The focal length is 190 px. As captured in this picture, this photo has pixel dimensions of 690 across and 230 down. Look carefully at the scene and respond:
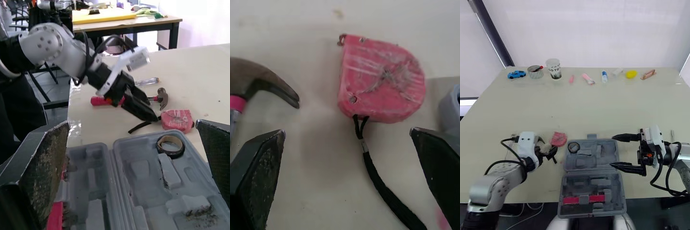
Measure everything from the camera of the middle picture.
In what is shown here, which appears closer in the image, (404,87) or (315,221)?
(315,221)

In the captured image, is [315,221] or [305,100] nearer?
[315,221]

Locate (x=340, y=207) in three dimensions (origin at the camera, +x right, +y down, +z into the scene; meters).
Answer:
(-0.003, 0.050, 0.100)

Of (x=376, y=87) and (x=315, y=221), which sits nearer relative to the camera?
(x=315, y=221)

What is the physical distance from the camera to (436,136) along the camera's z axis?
82 millimetres

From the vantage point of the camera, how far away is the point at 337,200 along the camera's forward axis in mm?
101

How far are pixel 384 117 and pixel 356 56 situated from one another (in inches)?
1.75

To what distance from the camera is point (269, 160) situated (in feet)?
0.251

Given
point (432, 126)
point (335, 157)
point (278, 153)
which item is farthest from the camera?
point (432, 126)

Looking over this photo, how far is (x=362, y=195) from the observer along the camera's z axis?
0.105 m

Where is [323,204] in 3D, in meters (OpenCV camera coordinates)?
(-0.011, 0.048, 0.099)

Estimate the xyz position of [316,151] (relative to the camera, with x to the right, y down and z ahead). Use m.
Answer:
(-0.017, 0.021, 0.109)

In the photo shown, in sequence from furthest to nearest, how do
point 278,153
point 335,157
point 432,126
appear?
point 432,126, point 335,157, point 278,153

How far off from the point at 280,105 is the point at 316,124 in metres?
0.026

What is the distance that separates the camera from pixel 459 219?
6.9 centimetres

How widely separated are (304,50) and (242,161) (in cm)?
9.5

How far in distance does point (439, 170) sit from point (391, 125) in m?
0.050

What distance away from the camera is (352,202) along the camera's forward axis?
0.337 ft

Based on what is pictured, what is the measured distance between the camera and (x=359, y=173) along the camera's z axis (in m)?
0.110

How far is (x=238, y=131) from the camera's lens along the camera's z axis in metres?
0.105

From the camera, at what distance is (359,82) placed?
11.9cm

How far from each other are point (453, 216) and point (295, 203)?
0.233ft
